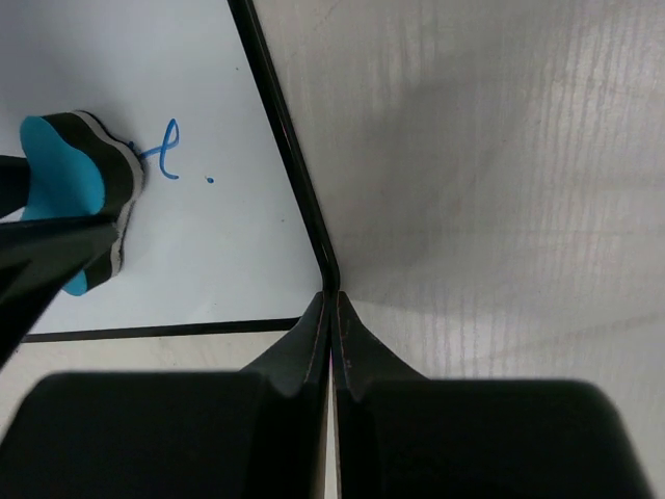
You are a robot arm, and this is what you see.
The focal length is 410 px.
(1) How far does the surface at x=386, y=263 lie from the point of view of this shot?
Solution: 14.9 cm
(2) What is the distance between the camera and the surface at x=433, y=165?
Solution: 12.7 cm
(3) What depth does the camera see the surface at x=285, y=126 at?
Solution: 13.4 cm
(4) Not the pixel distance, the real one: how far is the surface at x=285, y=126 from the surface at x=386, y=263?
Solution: 6.0 cm
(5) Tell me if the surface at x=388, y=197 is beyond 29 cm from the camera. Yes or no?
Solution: no
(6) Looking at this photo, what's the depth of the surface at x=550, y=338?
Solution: 14.2 cm
